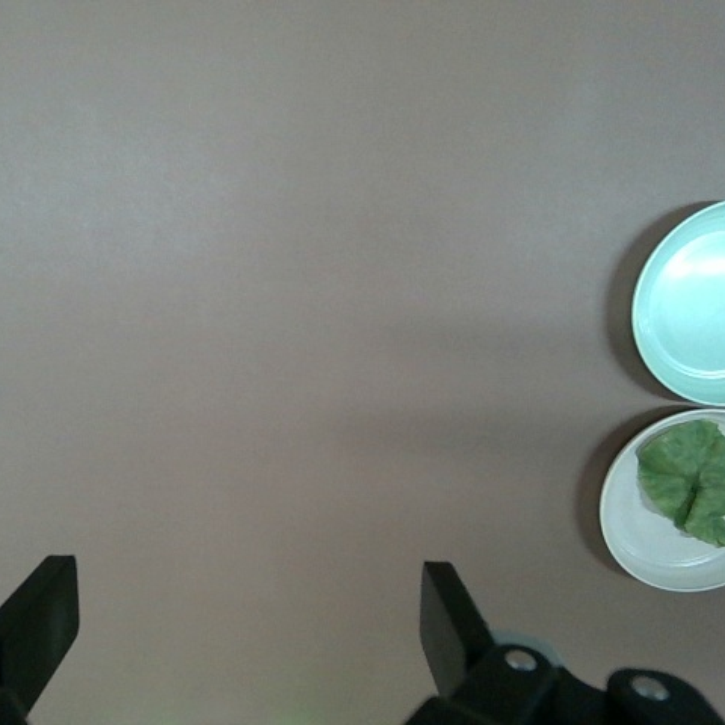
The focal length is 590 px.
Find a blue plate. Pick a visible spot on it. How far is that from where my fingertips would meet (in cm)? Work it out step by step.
Where the fingertips would meet: pixel (250, 590), depth ≈ 16.4 cm
Blue plate: pixel (700, 293), depth ≈ 56.4 cm
Ahead = object depth − fingertip depth = 56.4 − 16.4 = 40.0 cm
Right of the fingertips ≈ 41.2 cm
Down from the fingertips ≈ -13.5 cm
Total distance = √(ahead² + right² + down²) = √(40.0² + 41.2² + (-13.5)²) = 59.0 cm
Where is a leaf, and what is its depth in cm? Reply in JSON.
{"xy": [694, 472], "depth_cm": 57.1}
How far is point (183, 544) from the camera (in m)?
0.635
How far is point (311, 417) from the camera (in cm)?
60.5
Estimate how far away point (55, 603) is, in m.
0.136
